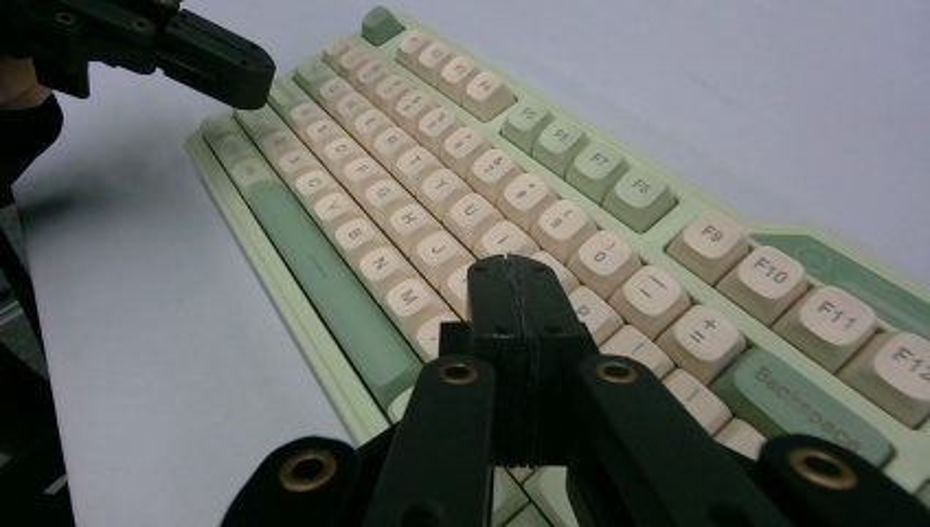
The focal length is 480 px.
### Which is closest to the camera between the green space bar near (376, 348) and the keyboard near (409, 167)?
It looks like the green space bar is nearer.

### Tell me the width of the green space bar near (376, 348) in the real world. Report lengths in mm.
Roughly 17 millimeters.

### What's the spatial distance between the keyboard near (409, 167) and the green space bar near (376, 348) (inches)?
Around 3.1 inches, point to point.

